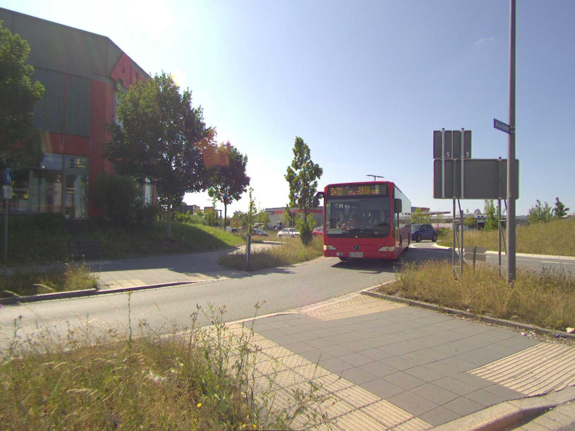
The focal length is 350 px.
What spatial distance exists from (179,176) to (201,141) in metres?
2.30

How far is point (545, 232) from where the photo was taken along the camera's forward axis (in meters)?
19.2

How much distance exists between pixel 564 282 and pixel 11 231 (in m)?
18.7

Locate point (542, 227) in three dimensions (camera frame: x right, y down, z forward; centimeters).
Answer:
(1441, 67, 2063)

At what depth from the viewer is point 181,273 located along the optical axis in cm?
1020

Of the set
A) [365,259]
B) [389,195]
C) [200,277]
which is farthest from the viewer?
[365,259]

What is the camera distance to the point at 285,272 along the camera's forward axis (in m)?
10.5

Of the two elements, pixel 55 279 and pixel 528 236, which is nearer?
pixel 55 279

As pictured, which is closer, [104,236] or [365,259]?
[365,259]

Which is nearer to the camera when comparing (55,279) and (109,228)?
(55,279)

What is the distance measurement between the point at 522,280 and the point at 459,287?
3.62 feet

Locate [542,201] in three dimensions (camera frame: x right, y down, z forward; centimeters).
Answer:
(4621, -241, 6607)

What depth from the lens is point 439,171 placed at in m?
8.39

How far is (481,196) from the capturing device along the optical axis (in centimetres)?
828

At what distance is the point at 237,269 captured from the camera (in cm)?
1119

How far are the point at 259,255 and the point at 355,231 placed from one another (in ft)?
12.6

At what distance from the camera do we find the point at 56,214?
17911 millimetres

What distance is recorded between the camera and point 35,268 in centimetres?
918

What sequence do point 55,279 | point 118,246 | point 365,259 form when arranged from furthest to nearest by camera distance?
point 118,246
point 365,259
point 55,279

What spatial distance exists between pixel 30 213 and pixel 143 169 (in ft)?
26.2

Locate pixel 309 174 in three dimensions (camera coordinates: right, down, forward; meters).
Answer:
(1.18, -2.17, 19.51)

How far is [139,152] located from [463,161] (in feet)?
42.6

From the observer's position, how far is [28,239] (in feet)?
45.8
